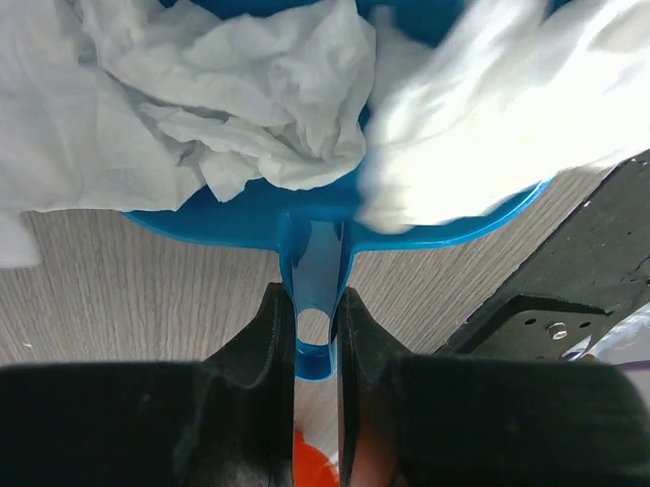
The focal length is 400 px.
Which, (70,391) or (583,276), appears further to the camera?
(583,276)

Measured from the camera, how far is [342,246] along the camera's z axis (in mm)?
112

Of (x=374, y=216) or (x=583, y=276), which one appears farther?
(x=583, y=276)

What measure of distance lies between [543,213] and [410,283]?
6.4 centimetres

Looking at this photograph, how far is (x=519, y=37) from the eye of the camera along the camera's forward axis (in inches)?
2.74

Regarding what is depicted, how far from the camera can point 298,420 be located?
0.301 meters

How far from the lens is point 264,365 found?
7.5 cm

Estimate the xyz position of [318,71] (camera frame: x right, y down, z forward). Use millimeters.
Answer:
(-1, -34, 77)

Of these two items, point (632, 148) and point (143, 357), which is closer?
point (632, 148)

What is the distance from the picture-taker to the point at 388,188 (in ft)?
0.294

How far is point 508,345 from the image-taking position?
0.245 metres

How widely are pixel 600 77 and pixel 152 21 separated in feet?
0.276

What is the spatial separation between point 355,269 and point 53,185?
0.116 metres

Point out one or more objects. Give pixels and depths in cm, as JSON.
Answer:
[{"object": "blue dustpan", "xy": [255, 218], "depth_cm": 10.9}]

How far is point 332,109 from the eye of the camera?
0.266ft

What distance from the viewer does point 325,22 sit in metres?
0.073

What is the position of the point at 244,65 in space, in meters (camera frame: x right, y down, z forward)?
(-0.016, -0.036, 0.079)
